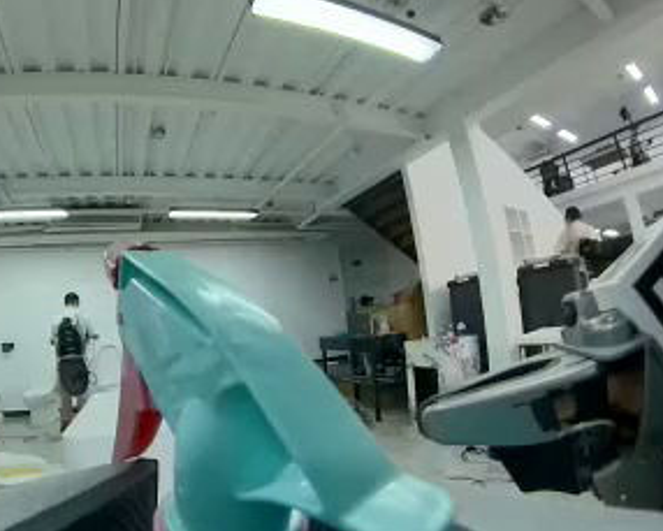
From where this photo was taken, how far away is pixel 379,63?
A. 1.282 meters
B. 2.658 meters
B
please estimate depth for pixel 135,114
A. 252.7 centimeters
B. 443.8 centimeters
A
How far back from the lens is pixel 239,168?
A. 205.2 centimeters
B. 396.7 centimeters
B
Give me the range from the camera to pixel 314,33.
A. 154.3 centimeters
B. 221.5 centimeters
B
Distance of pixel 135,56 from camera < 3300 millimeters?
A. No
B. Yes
B
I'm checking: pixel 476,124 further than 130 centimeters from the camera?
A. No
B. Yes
B
